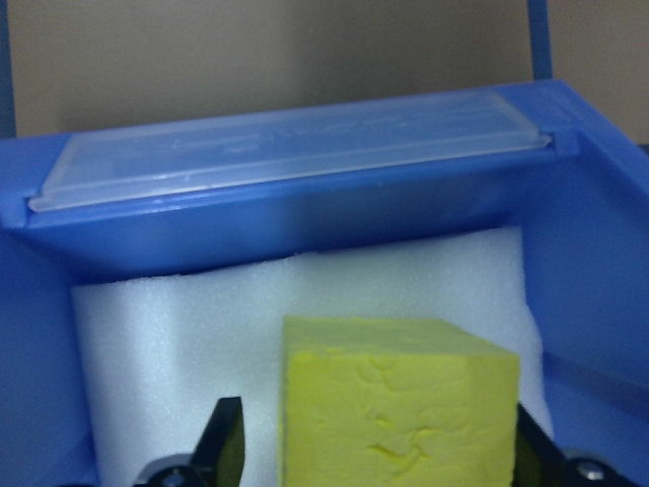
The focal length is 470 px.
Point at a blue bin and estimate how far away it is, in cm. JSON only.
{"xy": [274, 185], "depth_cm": 14.3}
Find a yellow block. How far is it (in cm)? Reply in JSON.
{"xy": [395, 403], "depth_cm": 12.1}
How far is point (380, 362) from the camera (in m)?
0.12
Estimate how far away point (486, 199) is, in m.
0.17
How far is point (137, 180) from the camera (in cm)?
14.1
